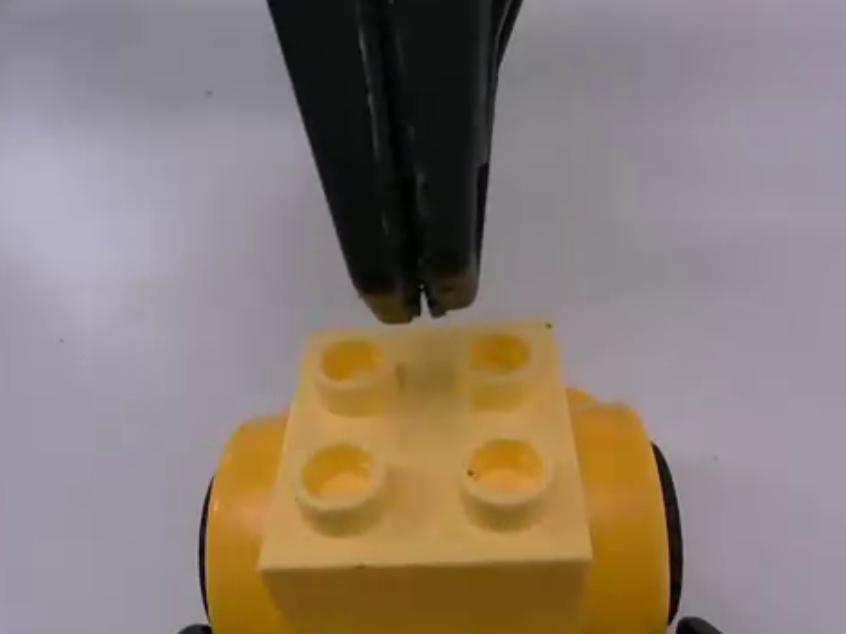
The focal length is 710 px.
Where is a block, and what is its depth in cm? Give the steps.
Position in the image: (426, 529)
Edges: (272, 498), (580, 482)
Apparent span = sqrt((580 - 272)**2 + (498 - 482)**2) = 308 px
Real span ~ 3.2 cm
Distance = focal length * real span / apparent span = 710 * 3.2 / 308 = 7.4 cm
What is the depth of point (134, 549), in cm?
12.1
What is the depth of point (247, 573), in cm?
8.6
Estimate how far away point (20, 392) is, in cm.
14.8
